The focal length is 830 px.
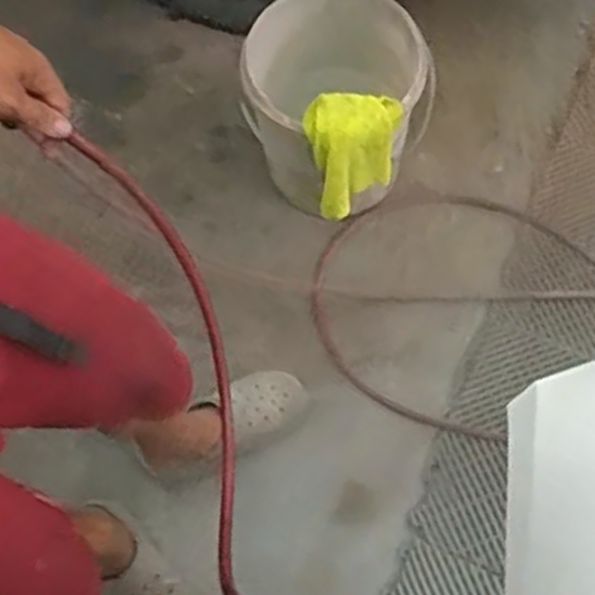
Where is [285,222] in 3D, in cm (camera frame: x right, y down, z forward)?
(-2.2, -14.0, 156.0)

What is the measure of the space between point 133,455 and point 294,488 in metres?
0.273

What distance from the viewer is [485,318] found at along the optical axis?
1.468 meters

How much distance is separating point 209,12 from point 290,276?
62.2 centimetres

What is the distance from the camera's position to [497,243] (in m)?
1.533

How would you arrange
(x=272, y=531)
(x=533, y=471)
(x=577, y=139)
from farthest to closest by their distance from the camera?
(x=577, y=139)
(x=272, y=531)
(x=533, y=471)

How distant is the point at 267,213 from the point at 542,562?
81.5 cm

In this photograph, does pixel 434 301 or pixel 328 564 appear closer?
pixel 328 564

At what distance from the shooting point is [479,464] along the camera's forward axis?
53.62 inches

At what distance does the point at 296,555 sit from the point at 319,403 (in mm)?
257

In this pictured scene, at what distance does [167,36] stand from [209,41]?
0.288 feet

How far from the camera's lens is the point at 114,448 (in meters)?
1.356

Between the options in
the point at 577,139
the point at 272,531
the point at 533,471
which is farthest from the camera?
the point at 577,139

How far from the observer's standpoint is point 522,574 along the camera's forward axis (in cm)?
100.5

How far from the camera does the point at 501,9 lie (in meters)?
1.763

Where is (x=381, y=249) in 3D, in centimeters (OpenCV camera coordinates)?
(15.4, -8.8, 153.9)

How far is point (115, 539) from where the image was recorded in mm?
1284

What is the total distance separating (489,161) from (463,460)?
59.0 centimetres

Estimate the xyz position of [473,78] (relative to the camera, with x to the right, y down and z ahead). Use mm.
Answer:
(359, -447, 1702)

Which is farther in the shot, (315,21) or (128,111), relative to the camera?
(128,111)

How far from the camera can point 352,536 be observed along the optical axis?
1.298 meters

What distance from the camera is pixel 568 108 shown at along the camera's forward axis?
5.459ft

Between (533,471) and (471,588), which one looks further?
(471,588)
